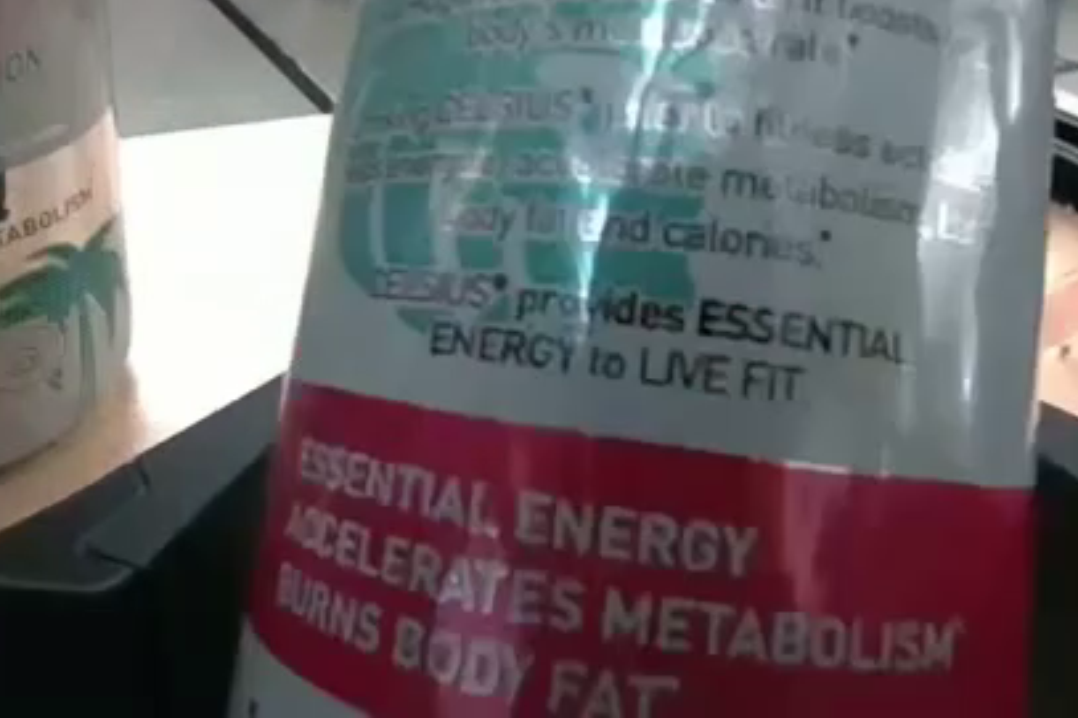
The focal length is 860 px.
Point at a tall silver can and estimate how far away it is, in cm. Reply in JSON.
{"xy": [687, 268], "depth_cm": 5.9}
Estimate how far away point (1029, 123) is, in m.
0.069
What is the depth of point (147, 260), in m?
0.163
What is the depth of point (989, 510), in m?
0.061
